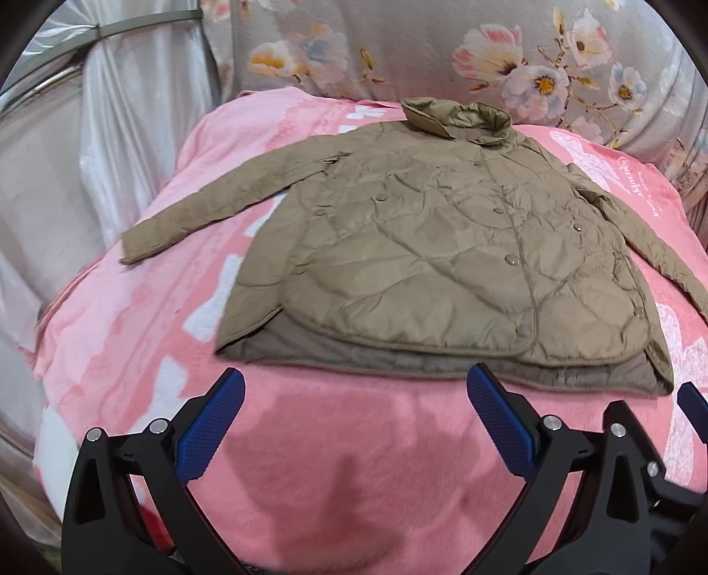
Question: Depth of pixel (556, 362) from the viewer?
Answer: roughly 16.2cm

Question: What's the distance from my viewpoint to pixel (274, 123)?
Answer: roughly 51.9cm

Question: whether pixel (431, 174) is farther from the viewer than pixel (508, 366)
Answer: yes

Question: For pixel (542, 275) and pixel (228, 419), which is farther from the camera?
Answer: pixel (542, 275)

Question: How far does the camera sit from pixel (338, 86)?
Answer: roughly 62.0cm

